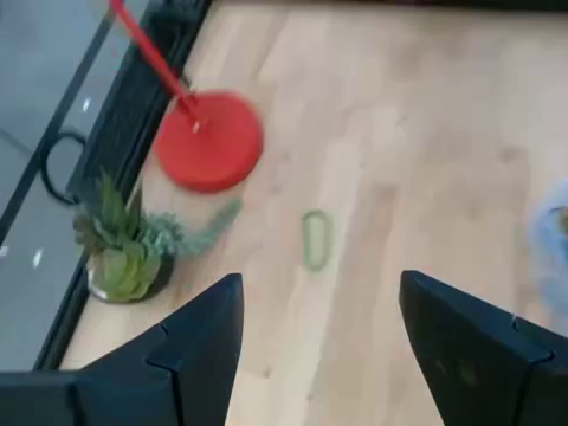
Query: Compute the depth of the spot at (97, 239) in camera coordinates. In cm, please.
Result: 40.3
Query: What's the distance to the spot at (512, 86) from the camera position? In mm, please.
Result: 491
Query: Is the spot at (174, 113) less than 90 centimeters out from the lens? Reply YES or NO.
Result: YES
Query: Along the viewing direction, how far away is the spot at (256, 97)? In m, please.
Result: 0.555
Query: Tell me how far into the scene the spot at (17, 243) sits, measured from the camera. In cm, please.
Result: 153.2
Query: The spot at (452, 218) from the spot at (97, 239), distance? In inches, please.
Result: 15.6
